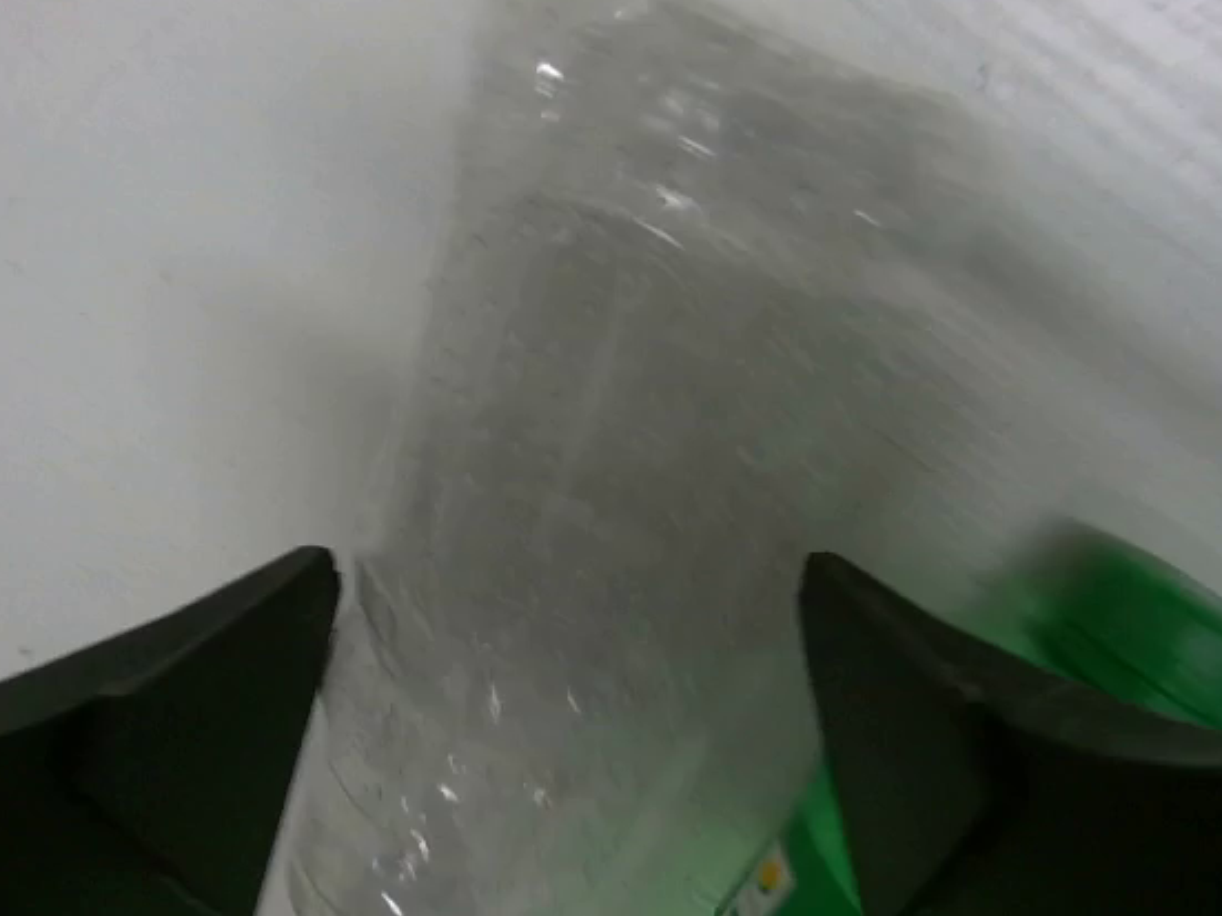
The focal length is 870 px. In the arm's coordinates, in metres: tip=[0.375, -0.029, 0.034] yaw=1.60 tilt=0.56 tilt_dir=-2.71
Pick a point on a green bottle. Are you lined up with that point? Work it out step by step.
Green bottle: pixel (1107, 617)
Spot straight below the gripper: (595, 519)
Error right in the image ~ 0.087 m
Error up in the image ~ -0.001 m
Image right, in the arm's axes = (cos(yaw), sin(yaw)) = (cos(1.60), sin(1.60)) = (-0.029, 1.000)
Image up, in the arm's axes = (-sin(yaw), cos(yaw)) = (-1.000, -0.029)
Move = error right * image right + error up * image up = 0.087 * (-0.029, 1.000) + (-0.001) * (-1.000, -0.029) = (-0.002, 0.087) m
Goal = tip + move = (0.375, -0.029) + (-0.002, 0.087) = (0.373, 0.058) m
Length of the move = sqrt((-0.002)**2 + 0.087**2) = 0.087 m
Lined up (within 0.02 m)? 0.087 >= 0.02, so no
